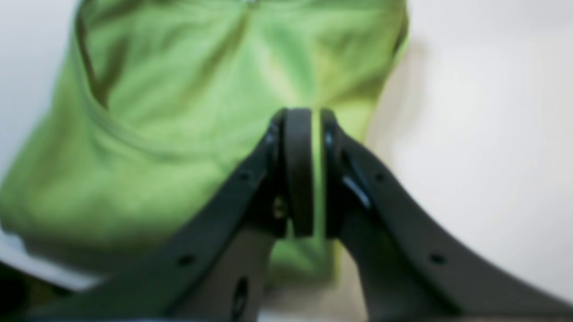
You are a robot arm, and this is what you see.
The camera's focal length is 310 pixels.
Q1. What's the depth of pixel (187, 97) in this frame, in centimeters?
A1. 18.8 cm or so.

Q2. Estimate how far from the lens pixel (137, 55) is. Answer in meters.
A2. Around 0.193 m.

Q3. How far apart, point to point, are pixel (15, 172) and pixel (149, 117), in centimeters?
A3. Estimated: 7.4 cm.

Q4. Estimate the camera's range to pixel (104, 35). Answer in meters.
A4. 0.193 m.

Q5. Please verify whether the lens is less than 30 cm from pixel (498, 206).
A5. yes

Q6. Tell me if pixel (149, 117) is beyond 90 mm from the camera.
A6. yes

